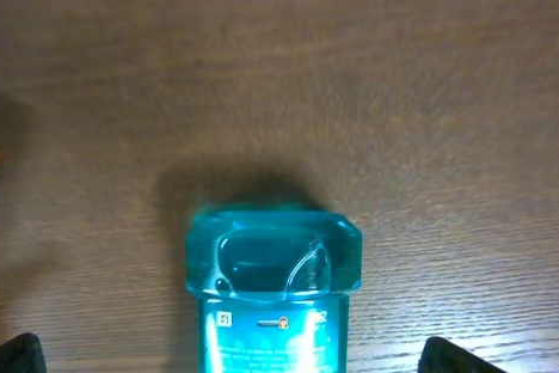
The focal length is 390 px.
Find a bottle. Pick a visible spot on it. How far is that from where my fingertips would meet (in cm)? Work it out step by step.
Where the fingertips would meet: at (228, 356), depth ≈ 9.5 cm
Bottle: at (271, 258), depth ≈ 15.8 cm
Forward = object depth - fingertip depth = 15.8 - 9.5 = 6.3 cm
Right of the fingertips ≈ 1.7 cm
Down from the fingertips ≈ -1.7 cm
Total distance = √(forward² + right² + down²) = √(6.3² + 1.7² + (-1.7)²) = 6.7 cm
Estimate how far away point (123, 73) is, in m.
0.189
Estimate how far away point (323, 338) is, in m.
0.165
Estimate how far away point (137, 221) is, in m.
0.196
